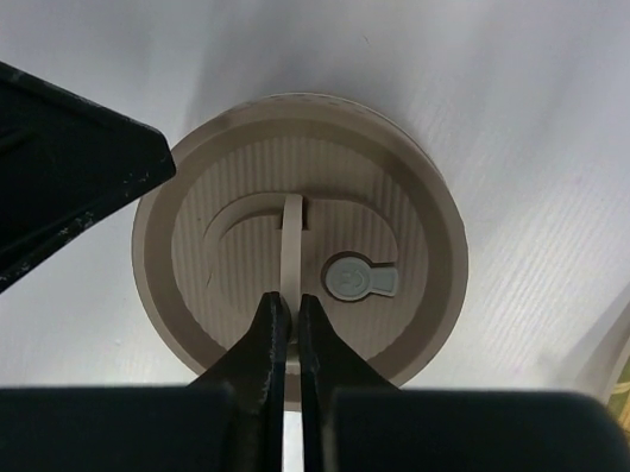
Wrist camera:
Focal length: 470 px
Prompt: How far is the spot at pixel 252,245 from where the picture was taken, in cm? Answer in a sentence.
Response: In camera coordinates, the spot at pixel 252,245 has a depth of 15.7 cm.

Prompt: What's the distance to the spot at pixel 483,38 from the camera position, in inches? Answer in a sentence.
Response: From the viewpoint of this photo, the spot at pixel 483,38 is 7.2 in away.

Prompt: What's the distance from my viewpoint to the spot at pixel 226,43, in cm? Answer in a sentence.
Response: The depth of the spot at pixel 226,43 is 19.2 cm.

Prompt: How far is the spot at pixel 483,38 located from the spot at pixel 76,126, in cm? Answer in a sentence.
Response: The estimated distance from the spot at pixel 76,126 to the spot at pixel 483,38 is 15.3 cm.

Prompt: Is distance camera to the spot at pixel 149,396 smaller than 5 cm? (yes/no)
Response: yes

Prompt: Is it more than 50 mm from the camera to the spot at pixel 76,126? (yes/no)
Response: yes

